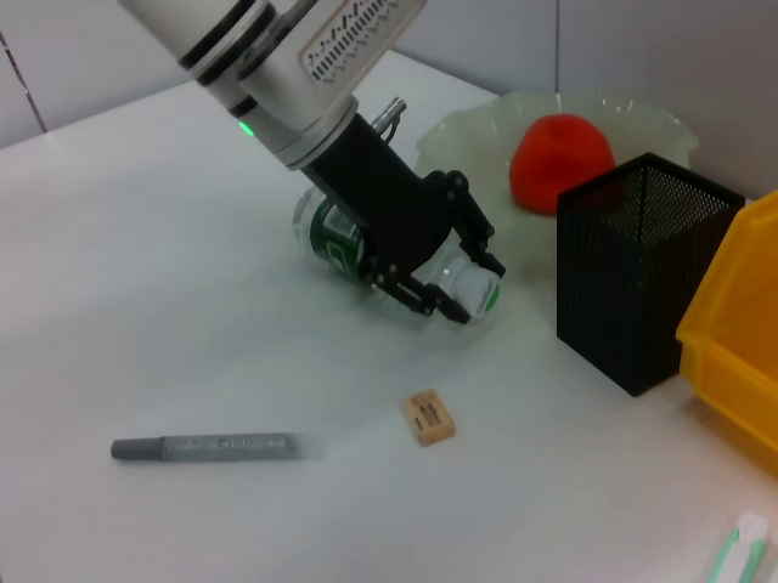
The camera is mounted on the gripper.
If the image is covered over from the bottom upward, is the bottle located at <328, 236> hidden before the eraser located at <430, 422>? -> No
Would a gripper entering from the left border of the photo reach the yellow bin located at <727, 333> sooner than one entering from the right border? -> No
